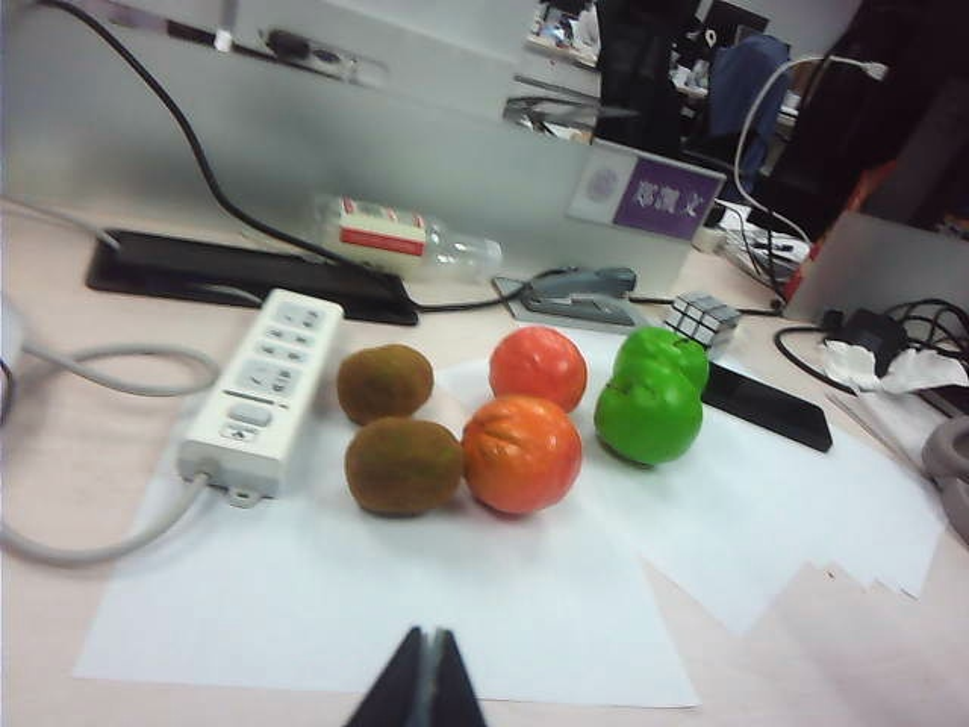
If the robot picked up the white power strip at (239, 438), it would carry it to the black phone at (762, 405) by moving it to the right in the frame.
The white power strip, when compared with the kiwi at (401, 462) in the photo, sits on the left.
toward the white power strip, the camera-relative depth direction for the black phone: closer
Pushing the kiwi to the black phone moves it, in depth from the camera, farther
